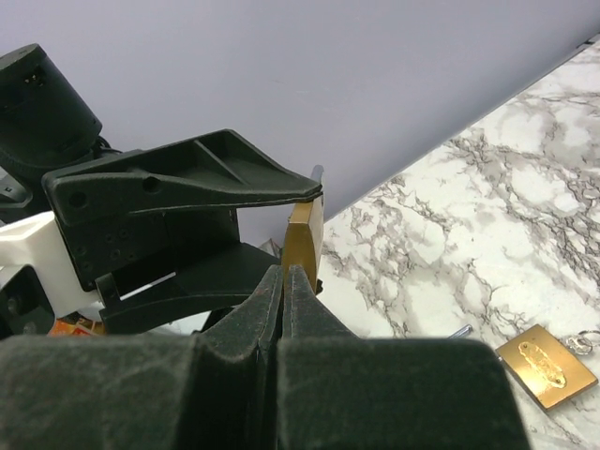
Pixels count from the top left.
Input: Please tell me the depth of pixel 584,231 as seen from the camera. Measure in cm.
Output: Close to 41.4 centimetres.
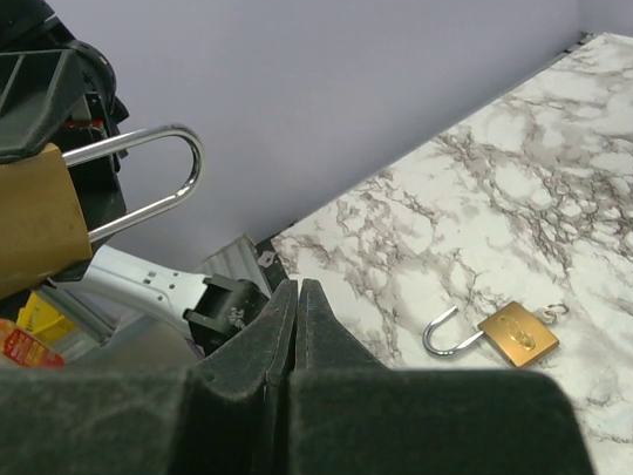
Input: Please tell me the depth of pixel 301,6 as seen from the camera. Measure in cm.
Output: Close to 66.6 centimetres.
